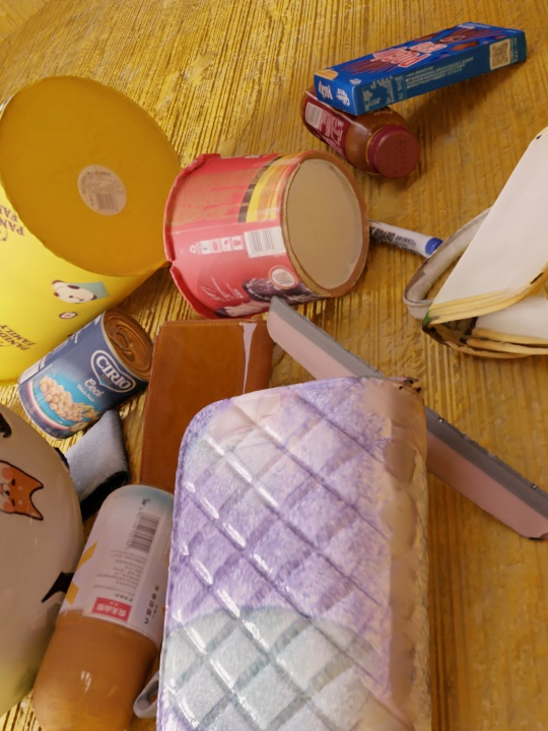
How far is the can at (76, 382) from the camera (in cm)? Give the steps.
Endpoints: (30, 420), (148, 334)
Real size ≈ 13.1 cm
Apparent size = √((148 − 30)² + (420 − 334)²) = 146 px
Focal length ≈ 930 px
Distance from the camera = focal length × real size ÷ apparent size = 930 × 13.1 ÷ 146 = 83.4 cm
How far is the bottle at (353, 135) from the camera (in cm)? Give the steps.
Endpoints: (303, 120), (420, 151)
Real size ≈ 10.6 cm
Apparent size = √((420 − 303)² + (151 − 120)²) = 121 px
Distance from the camera = focal length × real size ÷ apparent size = 930 × 10.6 ÷ 121 = 81.5 cm
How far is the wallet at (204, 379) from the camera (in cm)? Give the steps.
Endpoints: (196, 319), (171, 492)
Real size ≈ 12.3 cm
Apparent size = √((196 − 171)² + (492 − 319)²) = 175 px
Distance from the camera = focal length × real size ÷ apparent size = 930 × 12.3 ÷ 175 = 65.4 cm
